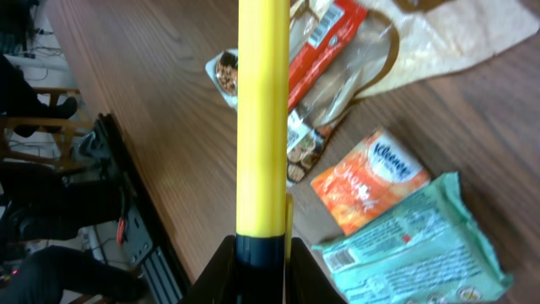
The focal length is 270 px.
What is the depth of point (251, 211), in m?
0.074
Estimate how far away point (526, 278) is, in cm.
17.3
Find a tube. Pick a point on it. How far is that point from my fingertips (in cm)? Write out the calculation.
Where the fingertips would meet: at (266, 251), depth: about 9.5 cm
Tube: at (259, 118), depth: about 7.3 cm
Ahead = object depth - fingertip depth = 7.3 - 9.5 = -2.2 cm
Right of the fingertips: about -0.2 cm
Down from the fingertips: about -4.3 cm
Distance = sqrt(ahead^2 + right^2 + down^2) = sqrt((-2.2)^2 + (-0.2)^2 + (-4.3)^2) = 4.8 cm
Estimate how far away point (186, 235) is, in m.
0.366
